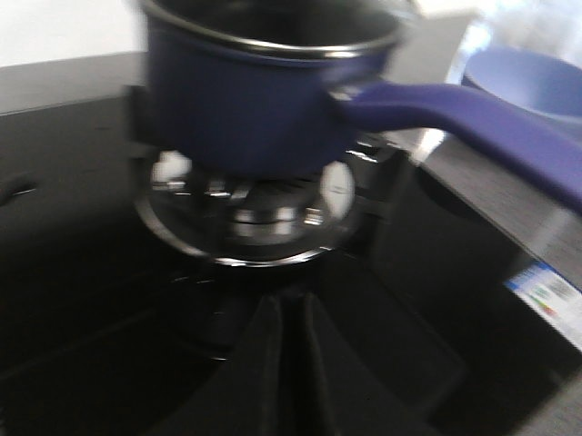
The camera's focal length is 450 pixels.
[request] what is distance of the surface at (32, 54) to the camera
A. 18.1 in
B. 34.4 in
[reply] A
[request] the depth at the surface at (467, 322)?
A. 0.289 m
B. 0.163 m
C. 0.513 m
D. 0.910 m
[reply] A
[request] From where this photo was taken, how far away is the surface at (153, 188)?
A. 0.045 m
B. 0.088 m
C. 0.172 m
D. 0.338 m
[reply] D
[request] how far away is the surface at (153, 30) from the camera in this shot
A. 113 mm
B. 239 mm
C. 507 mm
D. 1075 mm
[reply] B
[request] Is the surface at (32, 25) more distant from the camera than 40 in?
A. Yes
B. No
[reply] B
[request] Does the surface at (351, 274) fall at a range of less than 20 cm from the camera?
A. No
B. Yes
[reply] A
